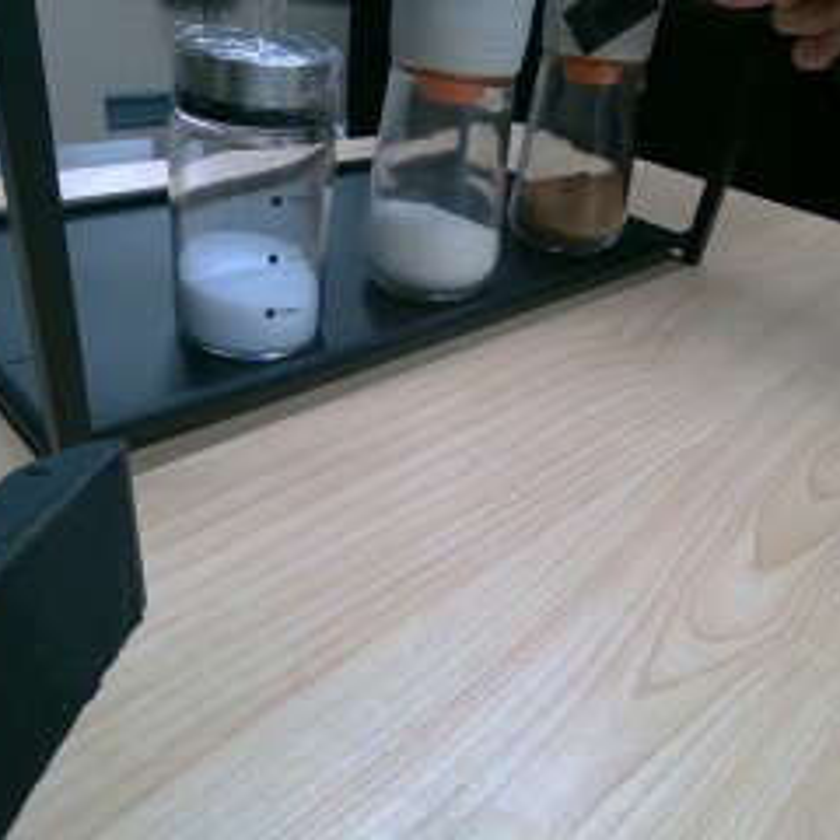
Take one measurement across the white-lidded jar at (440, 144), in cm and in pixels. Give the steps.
Actual size ≈ 6.6 cm
Endpoints: (379, 137), (504, 153)
Apparent size = √((504 - 379)² + (153 - 137)²) = 126 px
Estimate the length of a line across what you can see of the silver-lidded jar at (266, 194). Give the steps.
Actual size ≈ 6.6 cm
Endpoints: (169, 186), (326, 199)
Apparent size = √((326 - 169)² + (199 - 186)²) = 158 px
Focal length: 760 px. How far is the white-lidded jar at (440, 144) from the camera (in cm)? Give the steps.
Depth = focal length × actual size / apparent size = 760 × 6.6 / 126 = 39.8 cm
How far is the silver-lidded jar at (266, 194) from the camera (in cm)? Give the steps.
Depth = focal length × actual size / apparent size = 760 × 6.6 / 158 = 31.7 cm
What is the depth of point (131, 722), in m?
0.20
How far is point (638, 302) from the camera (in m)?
0.50
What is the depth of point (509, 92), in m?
0.39
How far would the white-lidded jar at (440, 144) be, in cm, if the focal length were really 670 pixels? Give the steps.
Depth = focal length × actual size / apparent size = 670 × 6.6 / 126 = 35.1 cm
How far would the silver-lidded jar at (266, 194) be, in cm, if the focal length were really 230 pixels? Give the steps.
Depth = focal length × actual size / apparent size = 230 × 6.6 / 158 = 9.6 cm
